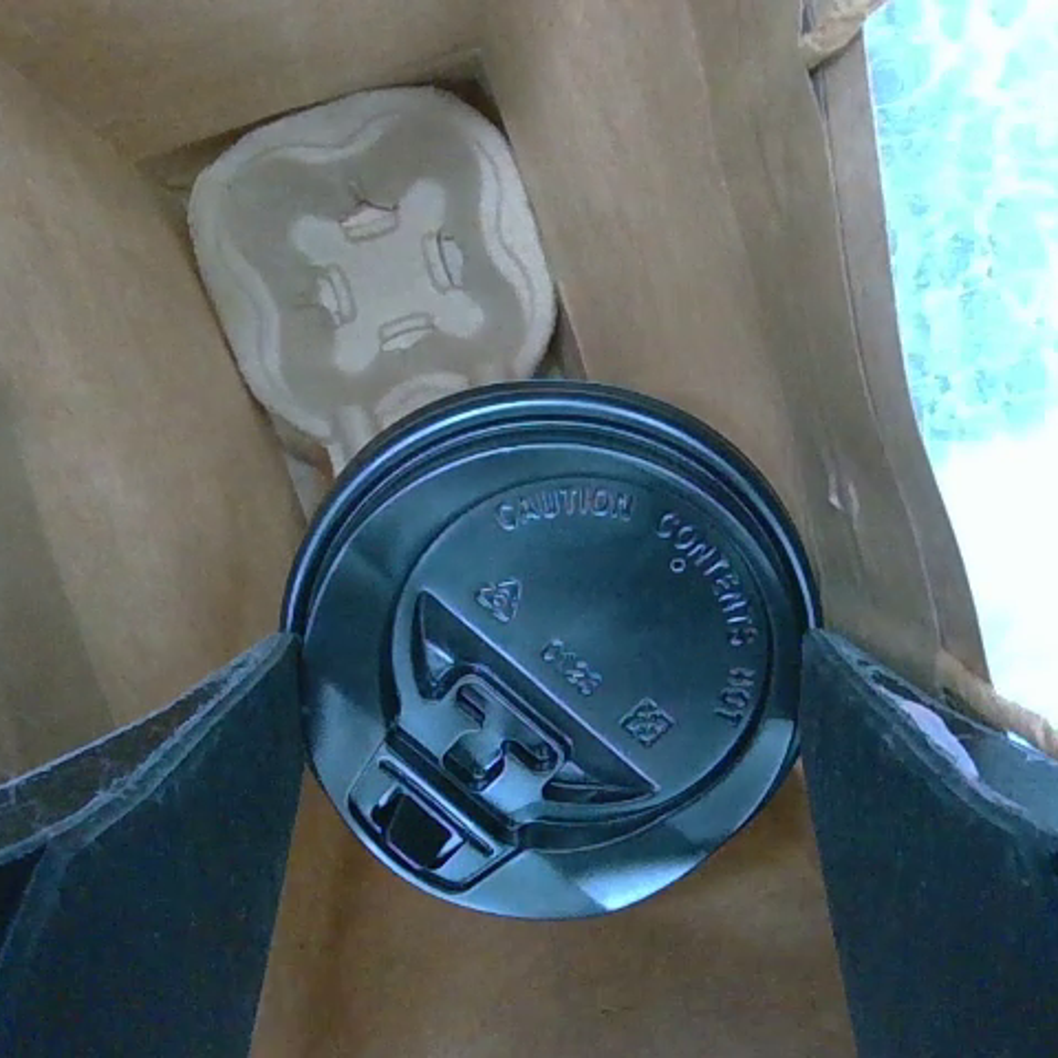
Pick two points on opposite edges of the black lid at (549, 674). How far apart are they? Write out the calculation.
True size ≈ 8.3 cm
Edge pixels: (549, 382), (549, 915)
Apparent size = 915 − 382 = 533 px
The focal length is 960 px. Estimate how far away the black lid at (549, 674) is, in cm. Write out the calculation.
Depth = focal length × true size / apparent size = 960 × 8.3 / 533 = 14.9 cm
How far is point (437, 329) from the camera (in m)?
0.273
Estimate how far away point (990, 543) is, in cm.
30.9
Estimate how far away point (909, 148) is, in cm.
28.4
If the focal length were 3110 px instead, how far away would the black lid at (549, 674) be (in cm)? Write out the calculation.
Depth = focal length × true size / apparent size = 3110 × 8.3 / 533 = 48.4 cm
